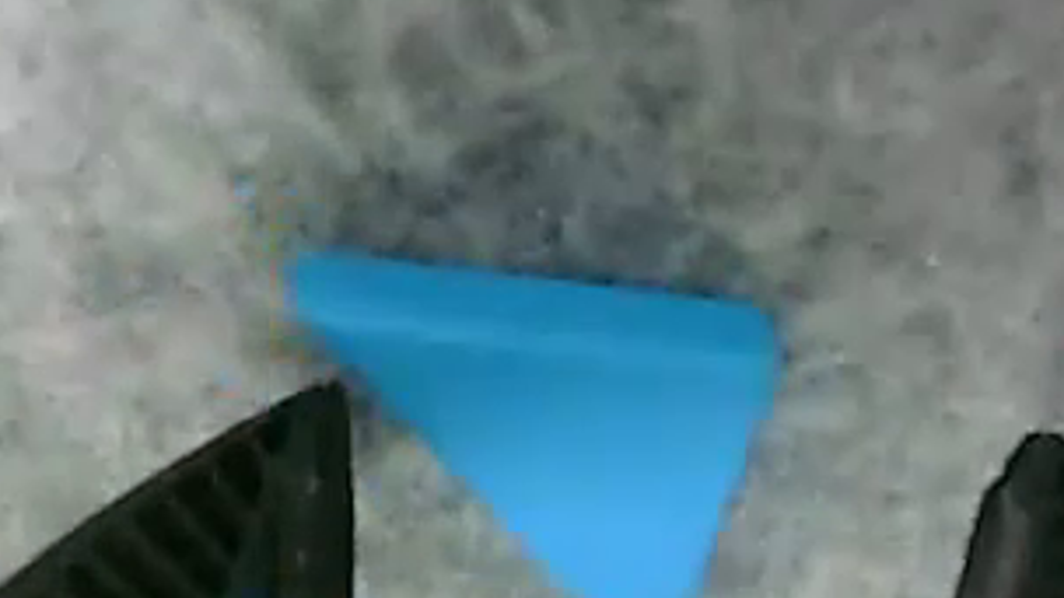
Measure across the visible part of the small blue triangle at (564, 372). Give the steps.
Physical span ≈ 2.1 cm
Endpoints: (459, 477), (650, 287)
Apparent span = √((650 - 459)² + (477 - 287)²) = 269 px
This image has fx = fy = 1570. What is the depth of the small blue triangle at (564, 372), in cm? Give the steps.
Depth = focal length × physical span / apparent span = 1570 × 2.1 / 269 = 12.3 cm
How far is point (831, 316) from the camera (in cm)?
11.9
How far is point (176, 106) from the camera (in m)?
0.109
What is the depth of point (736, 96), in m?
0.109
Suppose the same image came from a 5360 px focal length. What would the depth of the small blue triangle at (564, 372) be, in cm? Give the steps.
Depth = focal length × physical span / apparent span = 5360 × 2.1 / 269 = 41.8 cm
